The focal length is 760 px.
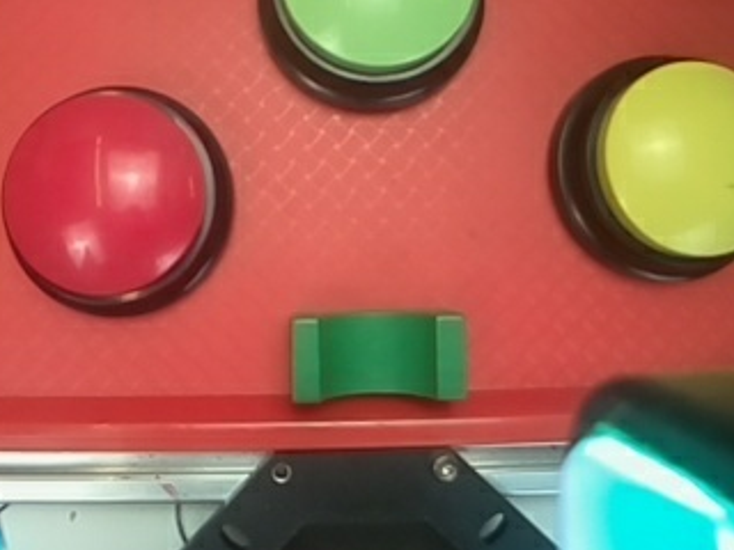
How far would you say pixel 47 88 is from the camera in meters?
0.28

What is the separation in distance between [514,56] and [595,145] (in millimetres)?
53

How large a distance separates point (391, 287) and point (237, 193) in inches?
2.73

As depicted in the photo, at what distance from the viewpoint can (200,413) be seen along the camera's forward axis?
0.28 meters

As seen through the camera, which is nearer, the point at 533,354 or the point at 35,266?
the point at 35,266

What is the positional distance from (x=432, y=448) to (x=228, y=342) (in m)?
0.09

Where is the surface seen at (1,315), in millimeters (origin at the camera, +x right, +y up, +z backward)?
(-139, -16, -278)

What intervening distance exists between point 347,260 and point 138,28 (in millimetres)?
123

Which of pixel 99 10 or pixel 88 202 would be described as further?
pixel 99 10

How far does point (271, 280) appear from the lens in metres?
0.29

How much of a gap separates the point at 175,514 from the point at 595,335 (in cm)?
17.5

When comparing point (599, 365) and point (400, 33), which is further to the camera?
point (599, 365)

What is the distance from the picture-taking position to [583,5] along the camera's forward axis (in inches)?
12.13

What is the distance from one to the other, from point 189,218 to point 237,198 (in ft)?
0.12

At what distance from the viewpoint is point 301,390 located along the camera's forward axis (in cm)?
26.4

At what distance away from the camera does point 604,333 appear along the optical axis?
0.30 m

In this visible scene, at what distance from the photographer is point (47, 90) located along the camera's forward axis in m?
0.28

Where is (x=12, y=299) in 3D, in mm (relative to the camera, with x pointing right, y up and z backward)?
(-135, -10, -278)

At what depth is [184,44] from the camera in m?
0.29

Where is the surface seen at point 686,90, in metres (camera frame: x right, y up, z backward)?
(0.114, 0.065, -0.273)

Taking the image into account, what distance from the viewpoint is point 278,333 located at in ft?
0.95
